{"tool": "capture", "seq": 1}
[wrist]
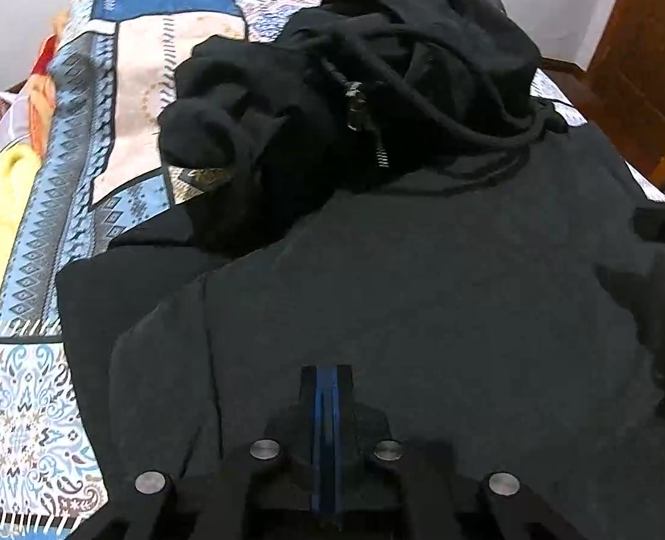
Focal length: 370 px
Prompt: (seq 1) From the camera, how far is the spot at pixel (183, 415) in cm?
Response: 14.7

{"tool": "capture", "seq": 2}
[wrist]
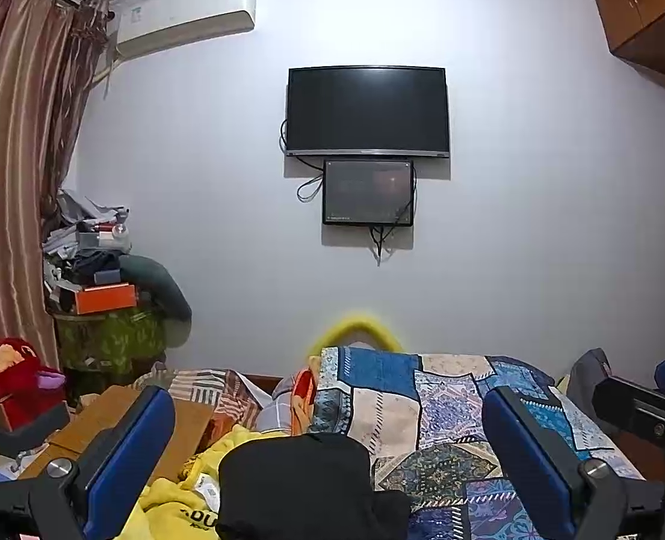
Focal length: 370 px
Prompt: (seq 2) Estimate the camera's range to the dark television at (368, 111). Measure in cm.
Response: 150.5

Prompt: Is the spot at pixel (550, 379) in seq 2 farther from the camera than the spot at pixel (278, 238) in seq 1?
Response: Yes

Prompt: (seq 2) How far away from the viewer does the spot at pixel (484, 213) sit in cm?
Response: 156.5

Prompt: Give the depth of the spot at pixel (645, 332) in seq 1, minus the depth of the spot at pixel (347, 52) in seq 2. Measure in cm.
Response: -137.6

